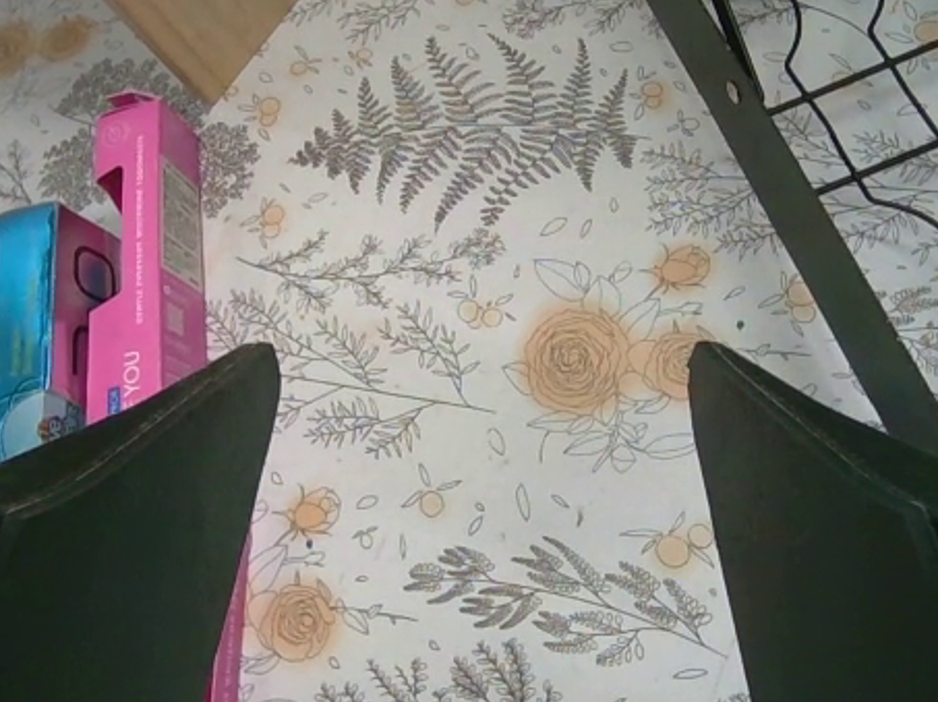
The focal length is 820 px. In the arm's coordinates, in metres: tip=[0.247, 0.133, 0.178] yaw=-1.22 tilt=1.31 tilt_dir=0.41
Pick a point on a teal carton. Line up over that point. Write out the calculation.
Teal carton: pixel (42, 264)
Going straight down, the gripper lands at: (582, 493)
Offset right in the picture ≈ -0.208 m
Offset up in the picture ≈ 0.088 m
Picture right, in the arm's axes = (cos(yaw), sin(yaw)) = (cos(-1.22), sin(-1.22)) = (0.344, -0.939)
Picture up, in the arm's axes = (-sin(yaw), cos(yaw)) = (0.939, 0.344)
Move = offset right × picture right + offset up × picture up = -0.208 × (0.344, -0.939) + 0.088 × (0.939, 0.344) = (0.011, 0.226) m
New position = tip + move = (0.247, 0.133) + (0.011, 0.226) = (0.258, 0.359) m
Length of the move = √(0.011² + 0.226²) = 0.226 m
Lined up already (within 0.02 m)? 0.226 ≥ 0.02, so no
